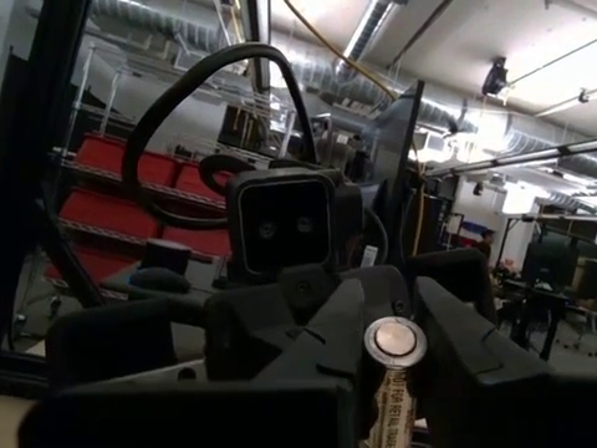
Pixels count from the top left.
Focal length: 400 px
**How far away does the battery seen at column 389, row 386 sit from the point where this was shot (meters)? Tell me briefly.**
It's about 0.08 meters away.

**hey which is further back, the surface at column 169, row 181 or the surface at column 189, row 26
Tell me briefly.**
The surface at column 189, row 26 is farther.

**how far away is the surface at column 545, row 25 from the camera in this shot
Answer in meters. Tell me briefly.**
Approximately 2.90 meters.

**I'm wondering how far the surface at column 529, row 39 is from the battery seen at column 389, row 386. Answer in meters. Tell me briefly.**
Just about 3.88 meters.

